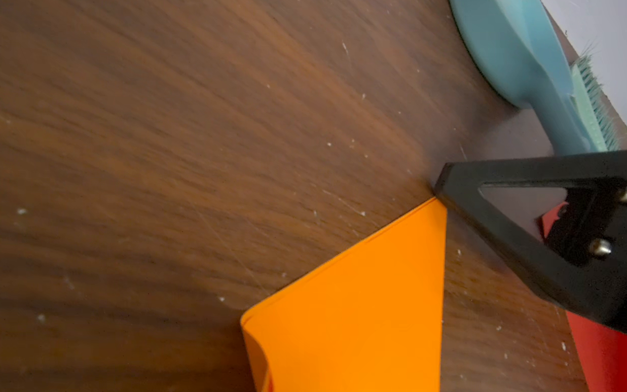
**What's the depth of the sheet located at (x=353, y=349) in this frame (centimetres)? Tell me briefly.**
The depth at the sheet located at (x=353, y=349) is 12.1 cm.

**depth of point (x=131, y=106)
Use centimetres. Tell me briefly.**
The camera sees point (x=131, y=106) at a depth of 9.3 cm.

**Depth of point (x=152, y=129) from the viewer (centimetres)? Tell me briefly.**
The z-distance from the camera to point (x=152, y=129) is 9.5 cm.

**Ranking point (x=373, y=278) and point (x=194, y=248) by distance from the camera, which comes out farther? Answer in a sentence.**
Depth comparison of point (x=373, y=278) and point (x=194, y=248): the farther is point (x=373, y=278).

**Could you work out the distance between the sheet located at (x=353, y=349) and point (x=481, y=389) (centimetres)? Answer in a sentence.**
A straight line from the sheet located at (x=353, y=349) to point (x=481, y=389) would be 9.4 cm long.

**Need depth of point (x=31, y=261) from the camera. Use centimetres. Tell me briefly.**
The camera sees point (x=31, y=261) at a depth of 6.7 cm.

